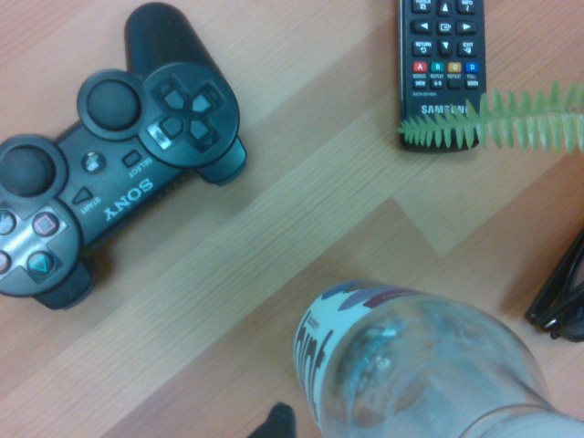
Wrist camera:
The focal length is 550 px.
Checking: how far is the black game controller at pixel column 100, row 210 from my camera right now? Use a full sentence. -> As far as I can tell, the black game controller at pixel column 100, row 210 is 9.7 in from the camera.
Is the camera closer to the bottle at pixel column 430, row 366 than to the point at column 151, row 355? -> Yes.
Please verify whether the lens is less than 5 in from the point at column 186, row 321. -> No.
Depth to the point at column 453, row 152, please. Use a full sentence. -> The point at column 453, row 152 has a depth from the camera of 12.4 in.
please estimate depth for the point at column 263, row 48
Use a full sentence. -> The camera's distance to the point at column 263, row 48 comes out to 12.0 in.
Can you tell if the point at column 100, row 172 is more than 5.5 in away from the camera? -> Yes.
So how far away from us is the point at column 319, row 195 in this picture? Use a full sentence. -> Along the camera's viewing axis, the point at column 319, row 195 is 11.9 in out.
